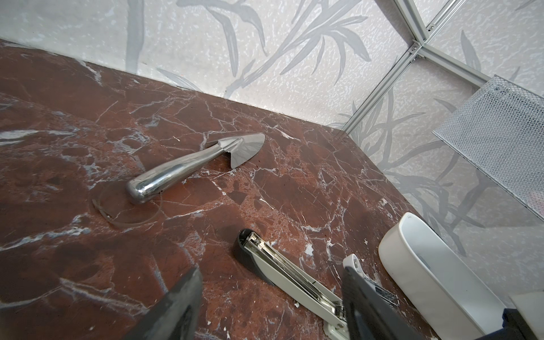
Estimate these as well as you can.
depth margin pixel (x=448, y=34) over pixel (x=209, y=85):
17 centimeters
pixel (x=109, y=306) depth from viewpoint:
15 centimeters
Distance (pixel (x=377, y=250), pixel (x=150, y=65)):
57 centimeters
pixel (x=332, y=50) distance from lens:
57 centimeters
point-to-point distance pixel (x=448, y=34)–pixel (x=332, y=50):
43 centimeters
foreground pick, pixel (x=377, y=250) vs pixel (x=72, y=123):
pixel (x=72, y=123)
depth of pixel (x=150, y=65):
38 centimeters
